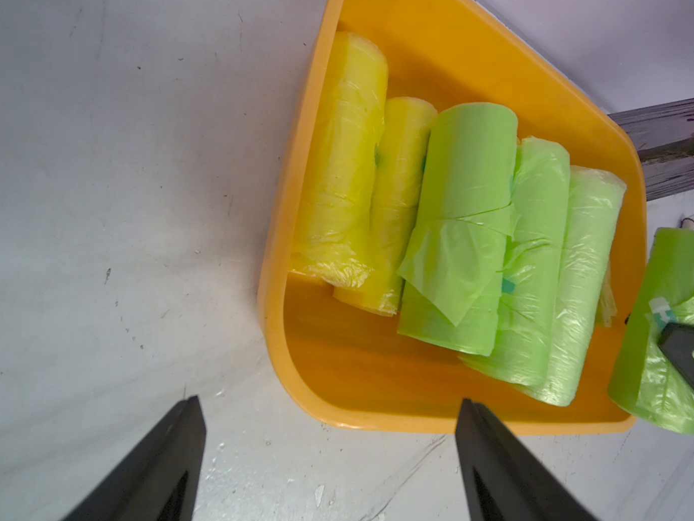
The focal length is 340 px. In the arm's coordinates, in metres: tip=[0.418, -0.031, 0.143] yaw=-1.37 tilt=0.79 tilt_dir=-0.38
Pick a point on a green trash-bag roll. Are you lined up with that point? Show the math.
Green trash-bag roll: at (517, 363)
Going straight down, the gripper lands at: (284, 381)
Offset right in the picture ~ 0.132 m
Offset up in the picture ~ -0.003 m
Picture right, in the arm's axes = (cos(yaw), sin(yaw)) = (cos(-1.37), sin(-1.37)) = (0.199, -0.980)
Picture up, in the arm's axes = (-sin(yaw), cos(yaw)) = (0.980, 0.199)
Move = offset right * picture right + offset up * picture up = 0.132 * (0.199, -0.980) + (-0.003) * (0.980, 0.199) = (0.023, -0.130) m
Target = tip + move = (0.418, -0.031) + (0.023, -0.130) = (0.441, -0.161) m
Distance to move = sqrt(0.023**2 + (-0.130)**2) = 0.132 m
Lined up (within 0.02 m)? 0.132 >= 0.02, so no
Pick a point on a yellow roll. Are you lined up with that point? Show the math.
Yellow roll: at (409, 114)
Going straight down, the gripper lands at: (284, 381)
Offset right in the picture ~ 0.086 m
Offset up in the picture ~ 0.140 m
Picture right, in the arm's axes = (cos(yaw), sin(yaw)) = (cos(-1.37), sin(-1.37)) = (0.199, -0.980)
Picture up, in the arm's axes = (-sin(yaw), cos(yaw)) = (0.980, 0.199)
Move = offset right * picture right + offset up * picture up = 0.086 * (0.199, -0.980) + 0.140 * (0.980, 0.199) = (0.154, -0.056) m
Target = tip + move = (0.418, -0.031) + (0.154, -0.056) = (0.572, -0.087) m
Distance to move = sqrt(0.154**2 + (-0.056)**2) = 0.164 m
Lined up (within 0.02 m)? 0.164 >= 0.02, so no
